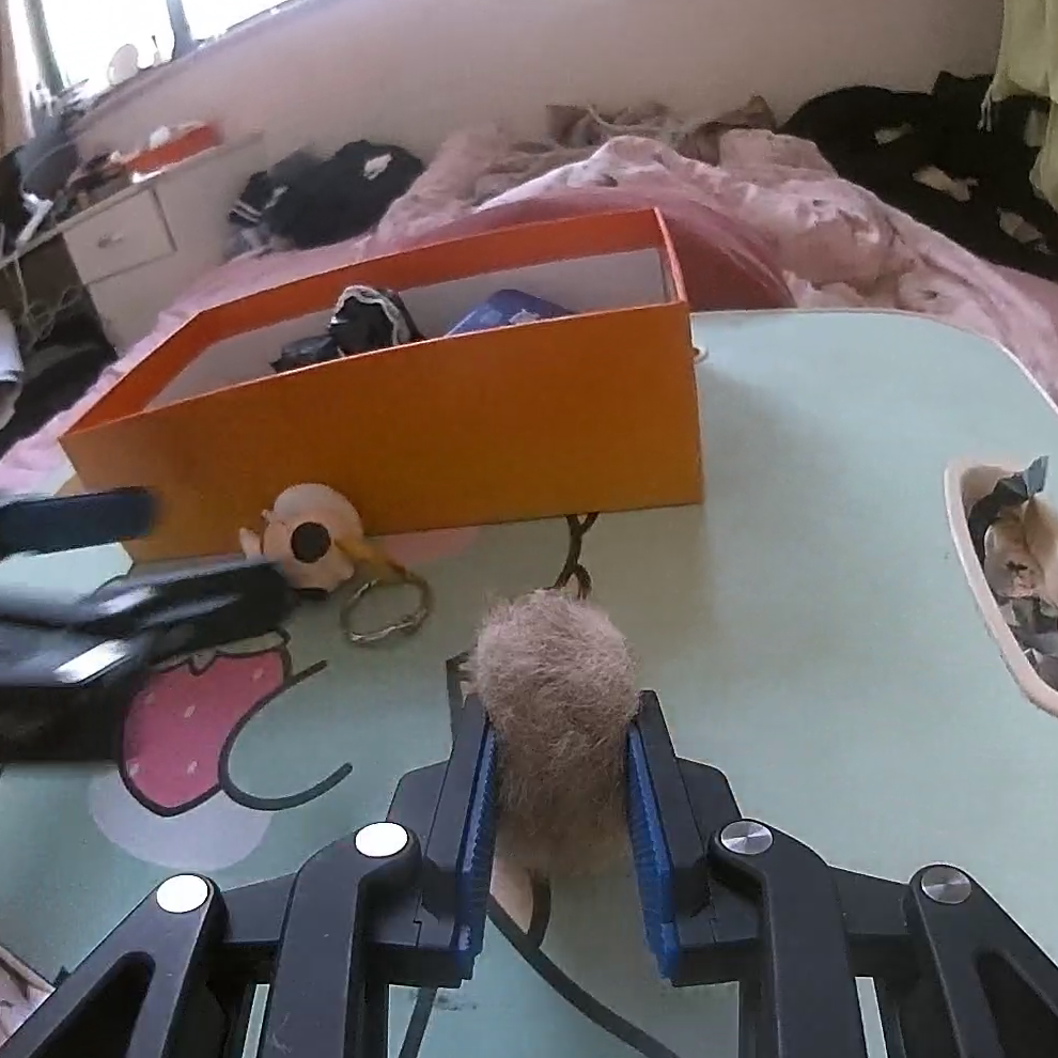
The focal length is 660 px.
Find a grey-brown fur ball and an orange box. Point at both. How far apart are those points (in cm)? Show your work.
Grey-brown fur ball: at (555, 673), depth ~ 10.9 cm
Orange box: at (578, 413), depth ~ 18.6 cm
Gap in the image plane ~ 5.9 cm
Depth gap = 18.6 - 10.9 = 7.7 cm
Total distance = sqrt(gap in the image plane**2 + depth gap**2) = sqrt(5.9**2 + 7.7**2) = 9.7 cm
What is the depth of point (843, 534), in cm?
18.4
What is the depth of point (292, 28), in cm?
112.0
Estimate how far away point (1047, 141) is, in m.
0.666
